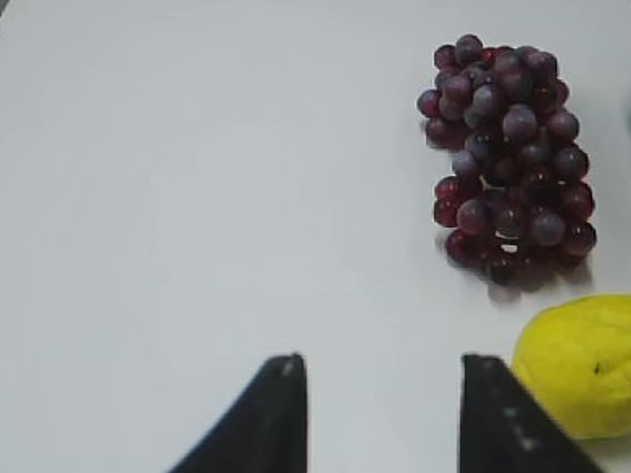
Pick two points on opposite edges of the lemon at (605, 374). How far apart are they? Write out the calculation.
Real size ~ 6.0 cm
Endpoints: (605, 294), (605, 439)
Size in pixels = 439 - 294 = 145 px
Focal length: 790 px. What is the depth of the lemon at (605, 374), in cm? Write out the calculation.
Distance = focal length * real size / size in pixels = 790 * 6.0 / 145 = 32.7 cm
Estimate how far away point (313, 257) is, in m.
0.43
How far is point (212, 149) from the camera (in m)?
0.49
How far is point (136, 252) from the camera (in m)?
0.44
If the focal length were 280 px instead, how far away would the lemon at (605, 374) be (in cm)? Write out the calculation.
Distance = focal length * real size / size in pixels = 280 * 6.0 / 145 = 11.6 cm
